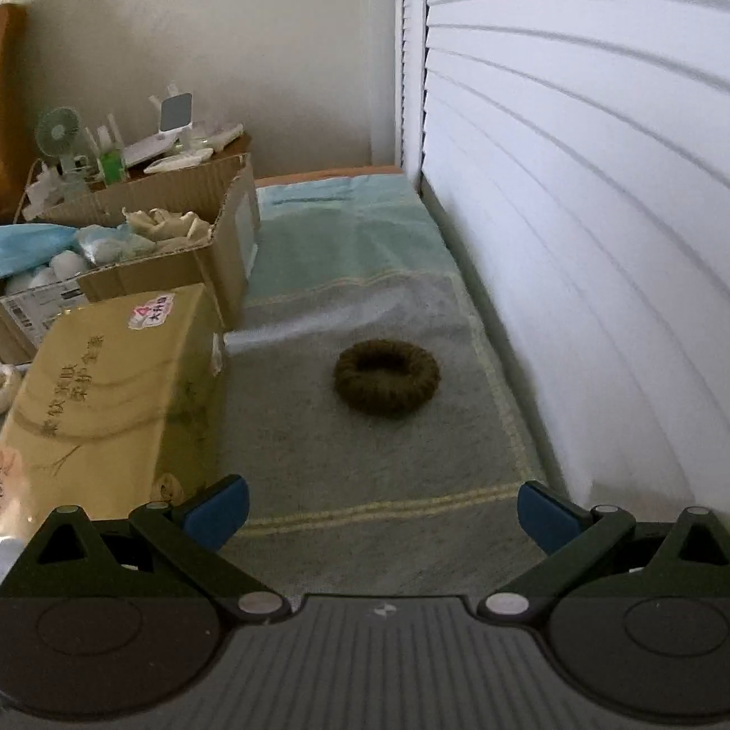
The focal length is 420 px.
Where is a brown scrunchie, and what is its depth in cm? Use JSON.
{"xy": [387, 377], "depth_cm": 19.7}
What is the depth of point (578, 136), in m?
0.135
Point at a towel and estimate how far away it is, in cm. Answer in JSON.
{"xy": [343, 450], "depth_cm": 18.6}
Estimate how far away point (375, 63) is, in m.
0.698
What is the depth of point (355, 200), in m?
0.357
